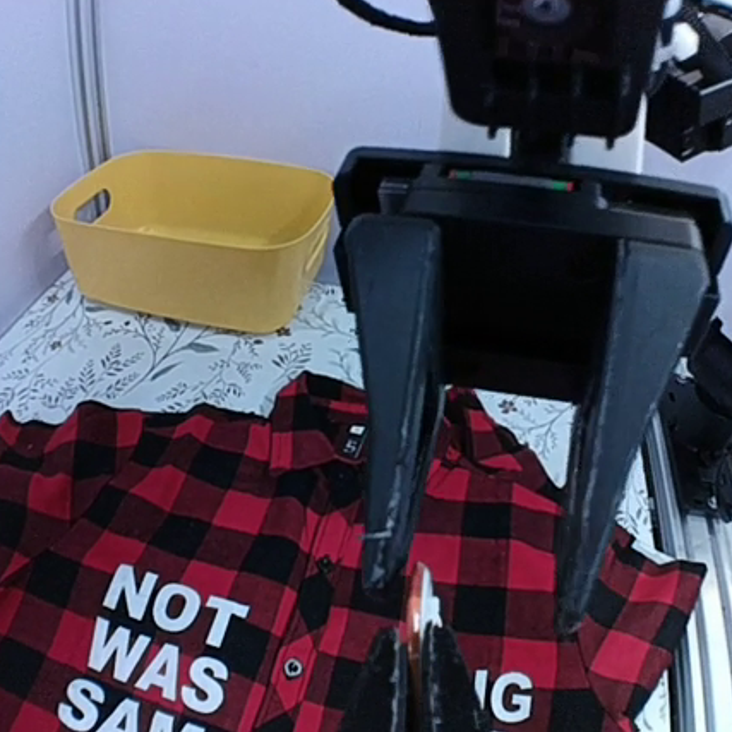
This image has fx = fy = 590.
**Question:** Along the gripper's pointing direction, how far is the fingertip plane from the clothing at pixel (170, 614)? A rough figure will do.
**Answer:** 179mm

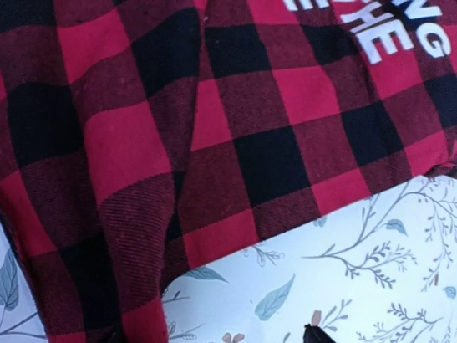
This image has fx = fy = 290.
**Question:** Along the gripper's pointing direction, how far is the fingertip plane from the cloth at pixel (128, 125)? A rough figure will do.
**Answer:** 47mm

